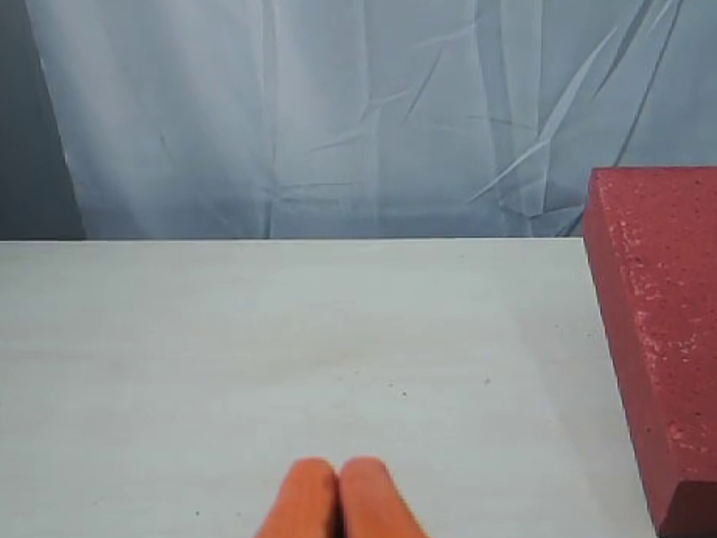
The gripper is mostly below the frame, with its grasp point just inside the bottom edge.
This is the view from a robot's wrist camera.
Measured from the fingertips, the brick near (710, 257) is 385 millimetres away.
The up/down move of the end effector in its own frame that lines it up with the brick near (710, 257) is 50 millimetres down.
